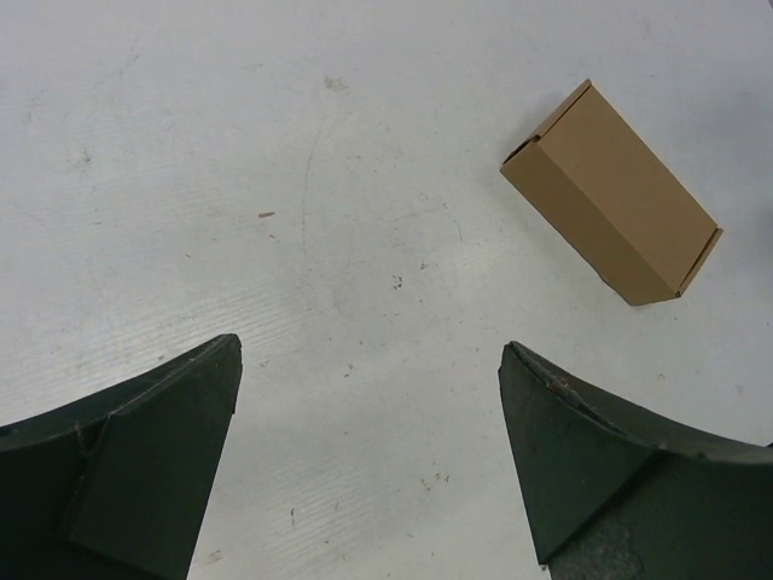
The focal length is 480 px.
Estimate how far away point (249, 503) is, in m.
0.31
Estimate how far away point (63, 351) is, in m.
0.29
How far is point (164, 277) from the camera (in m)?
0.32
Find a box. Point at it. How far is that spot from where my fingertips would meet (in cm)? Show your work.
Where the fingertips would meet: at (367, 350), depth ≈ 14.9 cm
Box: at (583, 168), depth ≈ 38.2 cm
Ahead = object depth − fingertip depth = 38.2 − 14.9 = 23.3 cm
Right of the fingertips ≈ 16.7 cm
Down from the fingertips ≈ -12.0 cm
Distance = √(ahead² + right² + down²) = √(23.3² + 16.7² + (-12.0)²) = 31.1 cm
